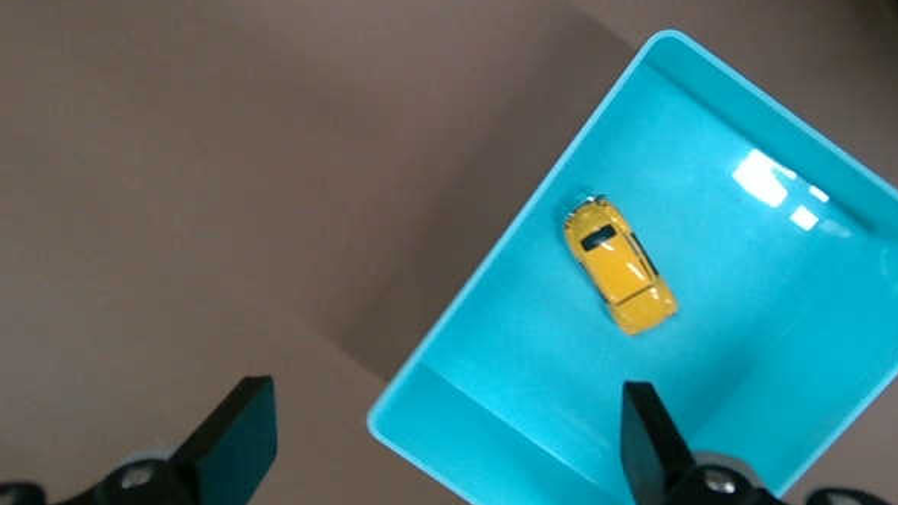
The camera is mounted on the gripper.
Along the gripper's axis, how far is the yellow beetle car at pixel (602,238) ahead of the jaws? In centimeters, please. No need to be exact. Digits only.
26
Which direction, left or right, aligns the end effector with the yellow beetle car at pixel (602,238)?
right
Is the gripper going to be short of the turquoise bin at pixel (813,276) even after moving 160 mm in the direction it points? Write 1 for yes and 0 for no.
1
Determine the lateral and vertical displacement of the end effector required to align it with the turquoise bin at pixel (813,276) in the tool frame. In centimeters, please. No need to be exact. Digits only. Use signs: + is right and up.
+26, -5
